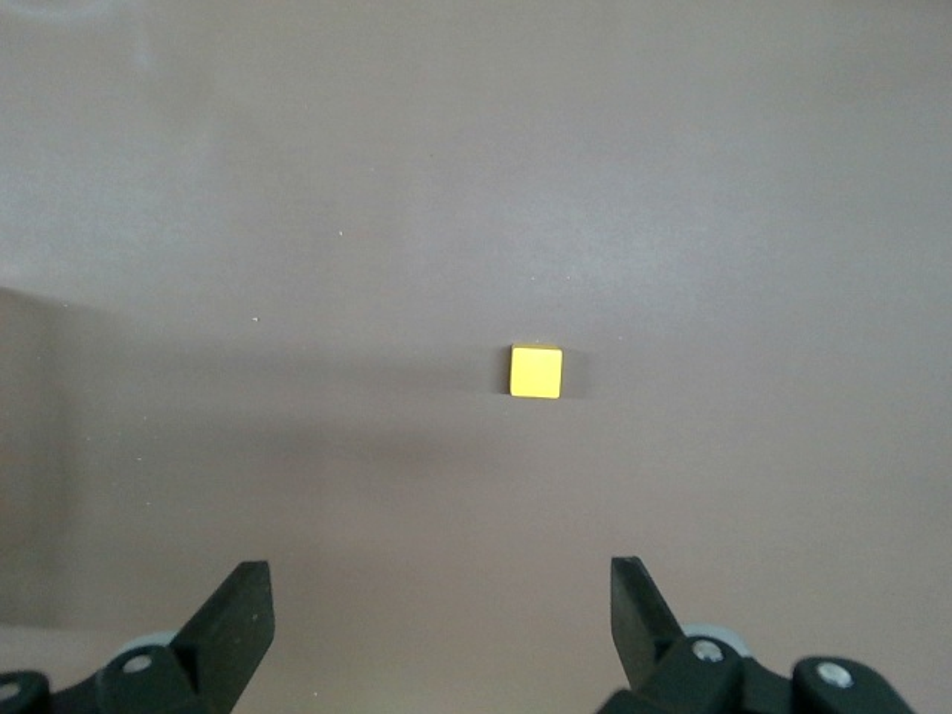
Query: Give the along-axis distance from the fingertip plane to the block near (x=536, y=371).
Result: about 42.9 cm
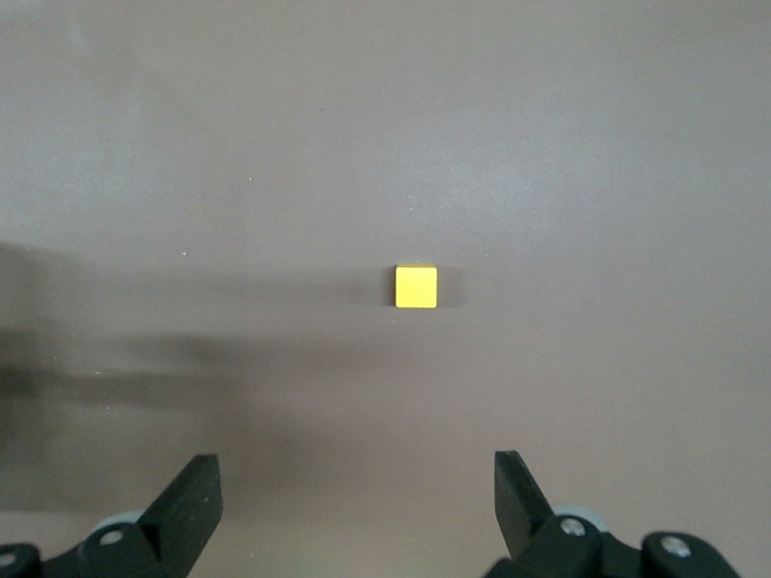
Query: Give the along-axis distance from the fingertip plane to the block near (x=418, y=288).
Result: about 41.7 cm
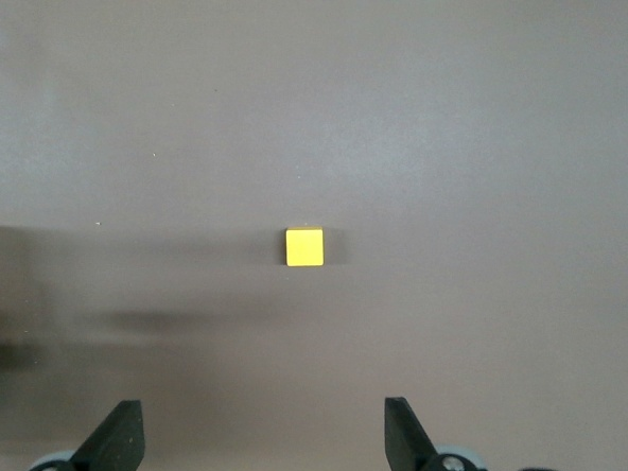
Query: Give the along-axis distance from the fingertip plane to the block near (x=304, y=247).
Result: about 40.8 cm
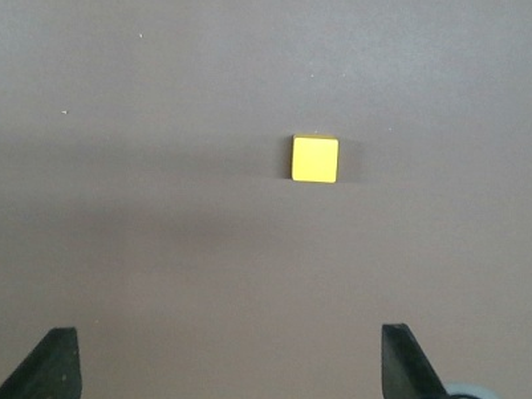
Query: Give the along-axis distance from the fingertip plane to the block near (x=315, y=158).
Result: about 42.8 cm
